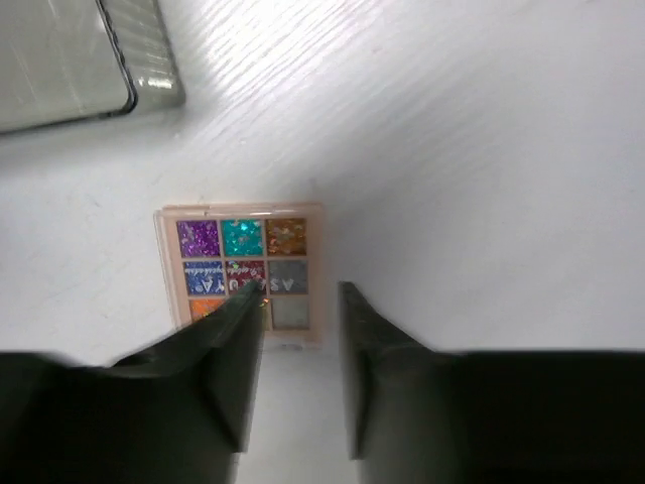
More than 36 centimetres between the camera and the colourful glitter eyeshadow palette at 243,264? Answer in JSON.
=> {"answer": false}
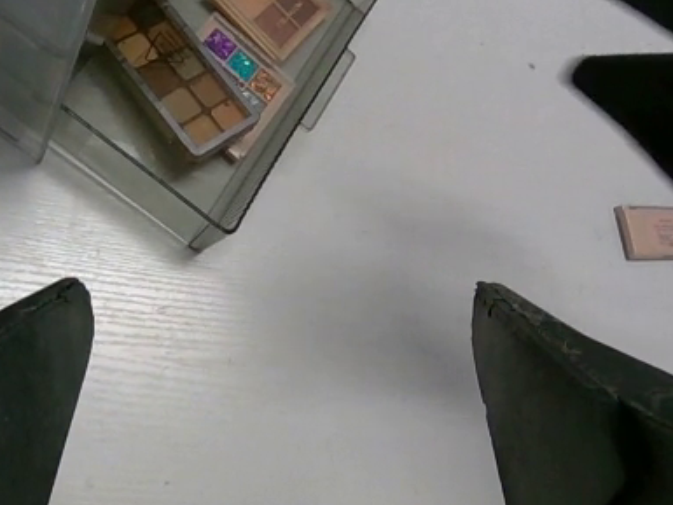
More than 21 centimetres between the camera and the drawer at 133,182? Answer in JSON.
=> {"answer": true}
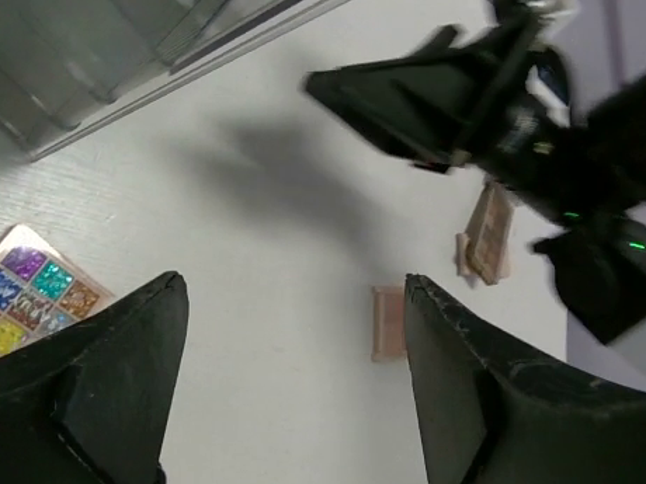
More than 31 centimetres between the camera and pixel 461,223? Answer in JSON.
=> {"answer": true}
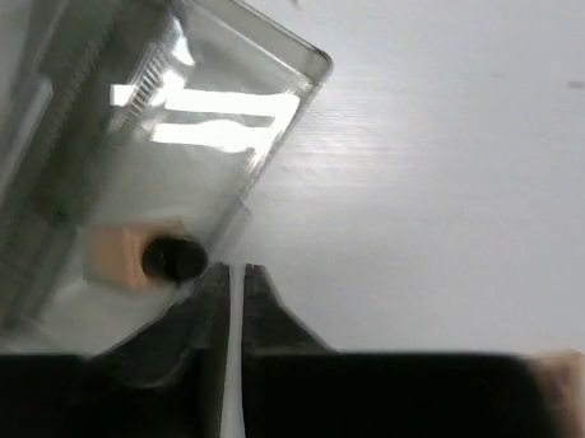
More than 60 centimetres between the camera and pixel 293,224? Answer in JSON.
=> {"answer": false}
